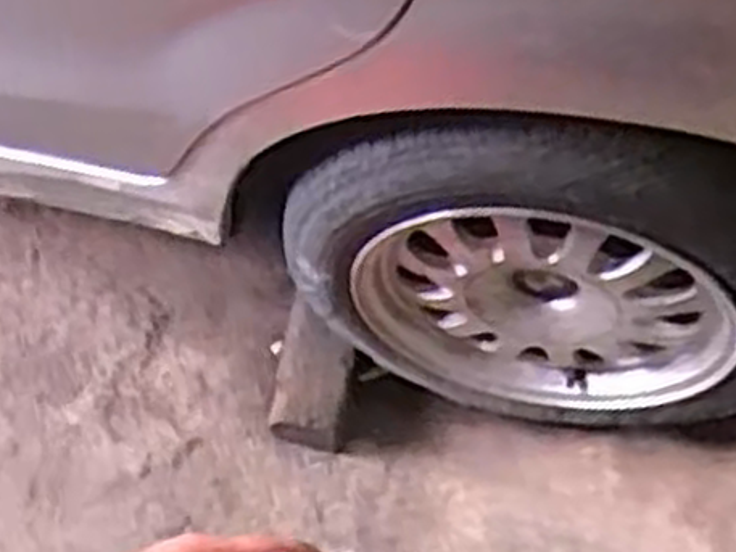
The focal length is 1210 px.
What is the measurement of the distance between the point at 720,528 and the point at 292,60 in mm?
802

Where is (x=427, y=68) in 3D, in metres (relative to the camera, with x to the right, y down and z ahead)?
(0.048, -0.179, 1.053)

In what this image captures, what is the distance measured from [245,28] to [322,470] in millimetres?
640

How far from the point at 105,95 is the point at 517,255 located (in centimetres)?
45.6

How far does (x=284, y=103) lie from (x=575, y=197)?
0.919 feet

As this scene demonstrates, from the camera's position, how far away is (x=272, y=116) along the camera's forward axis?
1165mm

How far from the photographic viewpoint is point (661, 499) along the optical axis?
1.525 meters

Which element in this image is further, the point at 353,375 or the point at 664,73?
the point at 353,375

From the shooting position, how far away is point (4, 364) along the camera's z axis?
5.094 feet

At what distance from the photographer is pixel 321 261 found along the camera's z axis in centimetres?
131.4

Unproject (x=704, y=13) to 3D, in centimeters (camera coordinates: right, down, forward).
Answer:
(25.5, -20.5, 97.9)

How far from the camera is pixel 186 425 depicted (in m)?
1.512

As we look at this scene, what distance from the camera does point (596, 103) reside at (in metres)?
1.051

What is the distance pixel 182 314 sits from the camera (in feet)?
5.378

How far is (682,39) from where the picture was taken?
99.7 cm

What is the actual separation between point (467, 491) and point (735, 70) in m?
0.693

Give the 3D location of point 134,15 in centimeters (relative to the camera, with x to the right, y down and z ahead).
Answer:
(-23.4, -26.0, 117.5)

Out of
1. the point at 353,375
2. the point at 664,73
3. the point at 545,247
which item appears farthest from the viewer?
the point at 353,375

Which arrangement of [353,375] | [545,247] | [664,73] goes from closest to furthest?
1. [664,73]
2. [545,247]
3. [353,375]

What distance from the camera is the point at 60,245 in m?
1.661

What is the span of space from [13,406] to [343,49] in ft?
2.424
